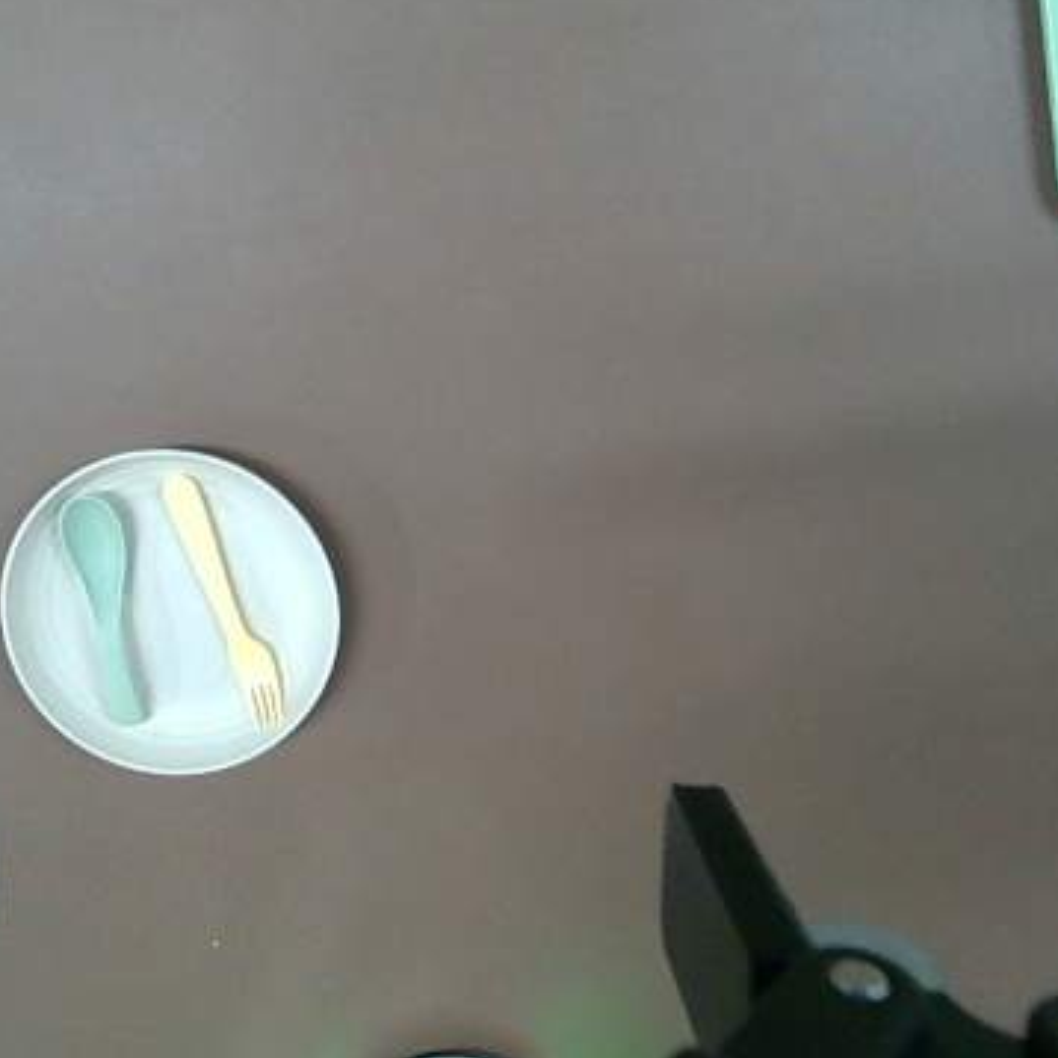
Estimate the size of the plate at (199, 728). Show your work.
True size ≈ 19.9 cm
Edges: (1, 611), (338, 611)
Apparent size = 338 - 1 = 337 px
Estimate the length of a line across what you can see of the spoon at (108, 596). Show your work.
True size ≈ 14.0 cm
Edges: (82, 496), (142, 719)
Apparent size = √((142 - 82)² + (719 - 496)²) = 231 px
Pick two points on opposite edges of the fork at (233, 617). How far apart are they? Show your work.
True size ≈ 16.2 cm
Edges: (172, 474), (278, 721)
Apparent size = √((278 - 172)² + (721 - 474)²) = 269 px
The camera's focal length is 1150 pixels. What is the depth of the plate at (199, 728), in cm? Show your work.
Distance from the camera = focal length · true size / apparent size = 1150 · 19.9 / 337 = 67.9 cm
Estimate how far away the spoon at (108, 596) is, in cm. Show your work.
Distance from the camera = focal length · true size / apparent size = 1150 · 14.0 / 231 = 69.7 cm
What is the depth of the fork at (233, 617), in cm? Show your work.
Distance from the camera = focal length · true size / apparent size = 1150 · 16.2 / 269 = 69.3 cm
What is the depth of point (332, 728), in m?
0.70
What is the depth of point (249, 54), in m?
0.63
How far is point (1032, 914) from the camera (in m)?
0.71
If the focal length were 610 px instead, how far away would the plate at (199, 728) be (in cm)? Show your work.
Distance from the camera = focal length · true size / apparent size = 610 · 19.9 / 337 = 36.0 cm
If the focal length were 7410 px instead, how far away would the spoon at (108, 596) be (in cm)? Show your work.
Distance from the camera = focal length · true size / apparent size = 7410 · 14.0 / 231 = 449.1 cm
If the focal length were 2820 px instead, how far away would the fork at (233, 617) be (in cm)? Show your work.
Distance from the camera = focal length · true size / apparent size = 2820 · 16.2 / 269 = 169.8 cm
